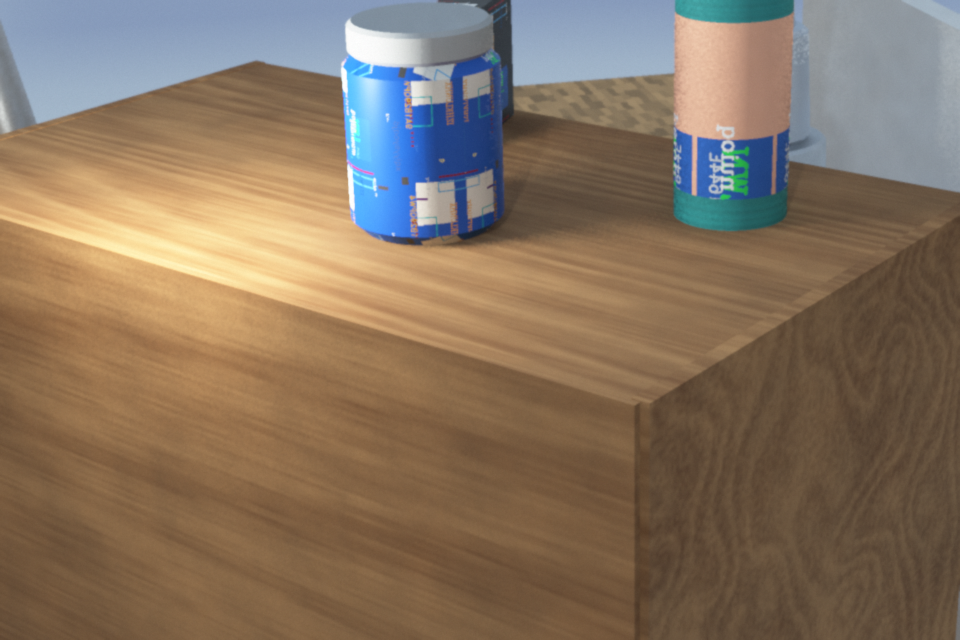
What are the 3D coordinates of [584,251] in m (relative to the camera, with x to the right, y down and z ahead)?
(0.046, -0.030, 0.804)

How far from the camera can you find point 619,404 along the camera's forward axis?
2.157ft

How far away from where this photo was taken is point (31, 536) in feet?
3.108

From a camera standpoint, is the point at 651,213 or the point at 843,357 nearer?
the point at 843,357

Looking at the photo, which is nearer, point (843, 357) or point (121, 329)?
point (843, 357)

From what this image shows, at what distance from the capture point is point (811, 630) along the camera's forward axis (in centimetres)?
80.4

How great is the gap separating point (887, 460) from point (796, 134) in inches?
13.96

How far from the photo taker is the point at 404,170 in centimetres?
80.0

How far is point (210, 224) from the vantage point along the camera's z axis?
2.805 ft

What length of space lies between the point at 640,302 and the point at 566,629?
137mm

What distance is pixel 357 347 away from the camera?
738mm

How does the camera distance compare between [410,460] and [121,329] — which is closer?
[410,460]

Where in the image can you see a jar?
(423, 122)

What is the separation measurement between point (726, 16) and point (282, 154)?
0.275 meters

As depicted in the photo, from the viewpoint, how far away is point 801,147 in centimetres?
113.2

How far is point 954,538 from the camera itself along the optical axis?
36.00 inches

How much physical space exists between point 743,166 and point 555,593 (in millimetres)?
222

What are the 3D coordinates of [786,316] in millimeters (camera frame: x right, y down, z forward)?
(123, -1, 725)
